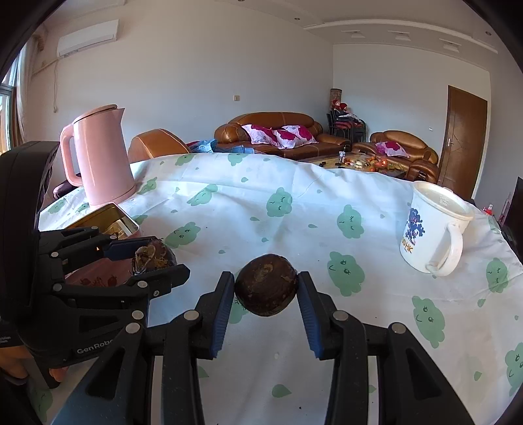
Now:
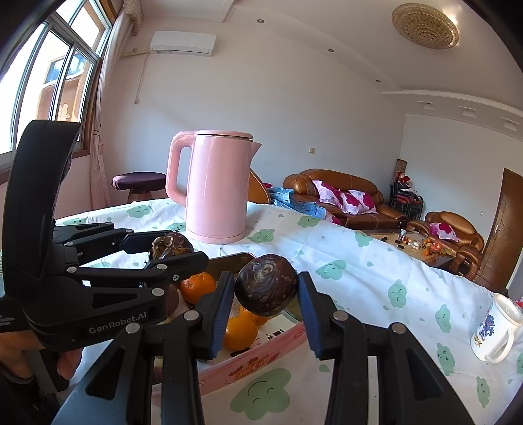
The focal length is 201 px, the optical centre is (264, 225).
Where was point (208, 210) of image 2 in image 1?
[95, 181]
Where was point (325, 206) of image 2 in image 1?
[258, 146]
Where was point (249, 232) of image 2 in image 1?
[139, 188]
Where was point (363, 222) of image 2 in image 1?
[302, 154]
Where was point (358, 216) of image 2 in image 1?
[296, 149]
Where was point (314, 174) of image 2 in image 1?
[243, 119]
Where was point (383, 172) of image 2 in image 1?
[318, 103]
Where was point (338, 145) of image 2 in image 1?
[263, 87]
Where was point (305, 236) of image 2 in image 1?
[181, 173]
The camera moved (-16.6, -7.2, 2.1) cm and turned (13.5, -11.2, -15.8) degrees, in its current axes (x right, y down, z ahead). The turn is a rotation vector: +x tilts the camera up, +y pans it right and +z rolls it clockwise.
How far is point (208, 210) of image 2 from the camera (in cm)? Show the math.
Same point in image 1: (95, 181)
Lens distortion: too large to triangulate
Depth by eye ≈ 39.4 cm
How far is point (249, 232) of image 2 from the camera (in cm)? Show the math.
Same point in image 1: (139, 188)
Lens distortion: too large to triangulate
Depth by eye ≈ 47.7 cm
